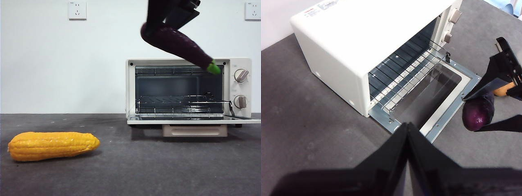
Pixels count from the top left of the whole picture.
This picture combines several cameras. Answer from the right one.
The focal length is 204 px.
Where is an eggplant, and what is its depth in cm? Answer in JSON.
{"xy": [479, 112], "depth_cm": 30.6}
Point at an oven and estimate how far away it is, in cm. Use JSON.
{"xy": [359, 20], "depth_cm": 41.6}
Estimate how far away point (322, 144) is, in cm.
47.8
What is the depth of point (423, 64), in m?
0.59
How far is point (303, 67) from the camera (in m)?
0.59
